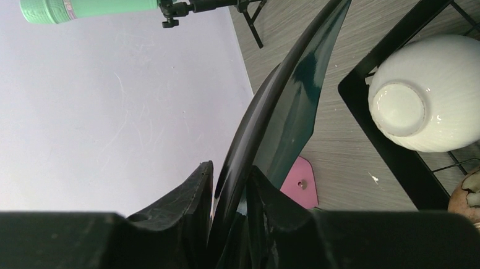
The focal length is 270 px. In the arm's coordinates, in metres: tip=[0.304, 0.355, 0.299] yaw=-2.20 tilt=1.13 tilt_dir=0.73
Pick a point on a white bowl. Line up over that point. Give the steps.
White bowl: at (432, 99)
Spot straight below the gripper: (453, 92)
Gap right in the picture ≈ -0.008 m
Gap up in the picture ≈ -0.007 m
Picture right, in the arm's axes = (cos(yaw), sin(yaw)) = (cos(-2.20), sin(-2.20)) = (-0.589, -0.808)
Picture up, in the arm's axes = (-sin(yaw), cos(yaw)) = (0.808, -0.589)
Move = gap right · picture right + gap up · picture up = -0.008 · (-0.589, -0.808) + (-0.007) · (0.808, -0.589) = (-0.001, 0.011) m
Goal = tip + move = (0.304, 0.355) + (-0.001, 0.011) = (0.303, 0.366) m
Length of the move = √((-0.001)² + 0.011²) = 0.011 m
Already lined up (within 0.02 m)? 0.011 < 0.02, so yes
